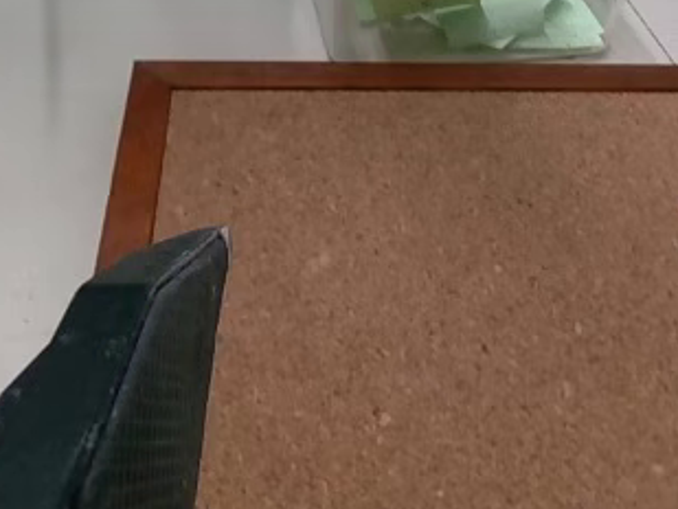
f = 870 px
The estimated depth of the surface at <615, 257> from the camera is 314 mm.
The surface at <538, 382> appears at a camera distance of 280 mm.
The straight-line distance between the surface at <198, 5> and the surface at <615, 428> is 269 mm.
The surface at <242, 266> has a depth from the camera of 305 mm.
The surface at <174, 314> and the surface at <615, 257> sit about 261 mm from each other.
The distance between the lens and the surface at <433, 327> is 291 mm.
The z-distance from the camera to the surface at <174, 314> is 81 mm.
